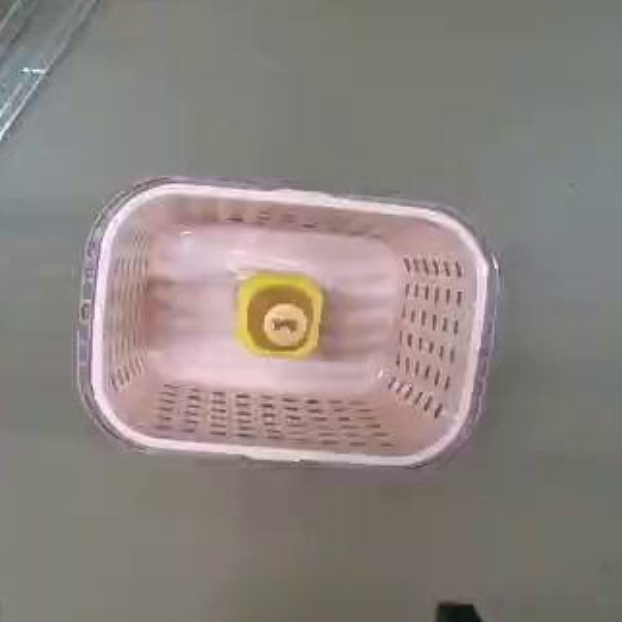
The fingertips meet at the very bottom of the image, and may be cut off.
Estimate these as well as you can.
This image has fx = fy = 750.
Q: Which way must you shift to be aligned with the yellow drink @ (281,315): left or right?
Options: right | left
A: right
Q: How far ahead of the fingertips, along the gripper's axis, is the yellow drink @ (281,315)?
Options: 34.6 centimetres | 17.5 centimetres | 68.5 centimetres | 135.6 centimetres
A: 34.6 centimetres
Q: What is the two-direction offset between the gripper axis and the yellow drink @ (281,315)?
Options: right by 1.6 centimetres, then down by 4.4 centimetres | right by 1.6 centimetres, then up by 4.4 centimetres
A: right by 1.6 centimetres, then up by 4.4 centimetres
